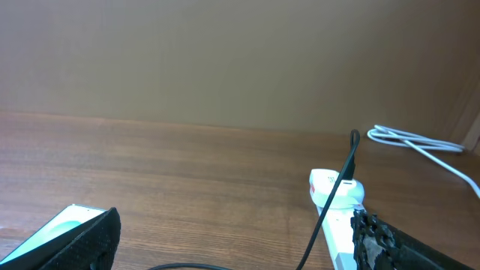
The phone located at (77, 214) left of the gripper? Return JSON. Answer: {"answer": true}
